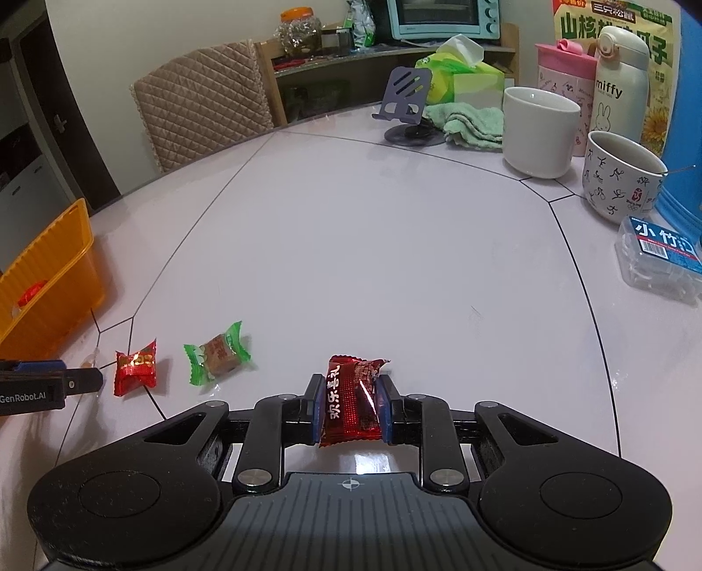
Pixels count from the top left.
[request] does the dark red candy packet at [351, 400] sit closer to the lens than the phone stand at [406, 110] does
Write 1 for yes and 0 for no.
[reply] 1
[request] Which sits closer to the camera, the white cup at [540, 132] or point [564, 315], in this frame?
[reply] point [564, 315]
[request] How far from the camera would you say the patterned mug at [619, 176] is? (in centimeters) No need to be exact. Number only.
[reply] 19
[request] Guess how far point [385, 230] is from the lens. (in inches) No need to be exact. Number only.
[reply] 10
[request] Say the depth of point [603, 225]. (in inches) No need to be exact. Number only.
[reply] 9
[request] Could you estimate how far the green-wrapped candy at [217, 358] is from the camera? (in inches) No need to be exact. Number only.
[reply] 7
